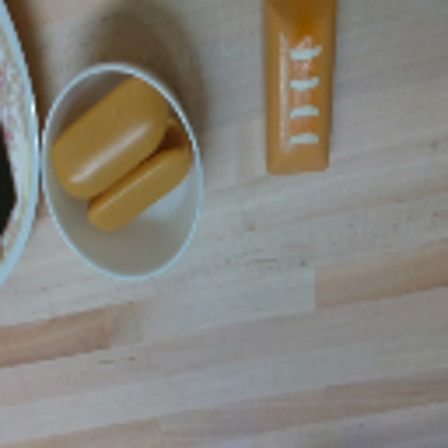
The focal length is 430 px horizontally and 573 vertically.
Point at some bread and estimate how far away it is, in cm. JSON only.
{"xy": [302, 92], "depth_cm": 30.7}
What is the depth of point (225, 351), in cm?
42.0
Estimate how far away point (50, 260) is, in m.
0.38
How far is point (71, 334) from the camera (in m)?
0.41
